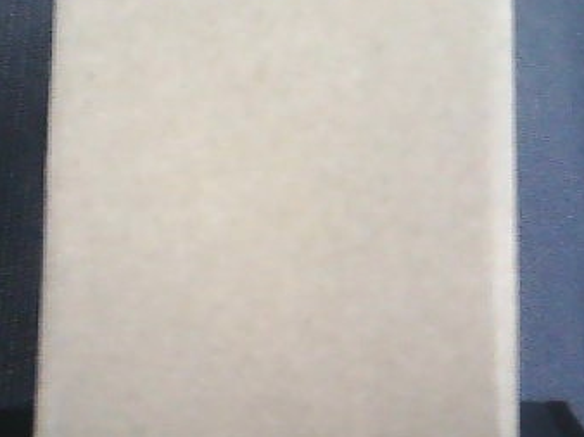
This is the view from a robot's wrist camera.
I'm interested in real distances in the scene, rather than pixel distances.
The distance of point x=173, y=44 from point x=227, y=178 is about 1.5 centimeters.
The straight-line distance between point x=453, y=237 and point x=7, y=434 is 5.2 centimeters.
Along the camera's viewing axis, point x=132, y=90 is 8.6 centimeters out.
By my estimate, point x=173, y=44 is 8.7 centimeters from the camera.
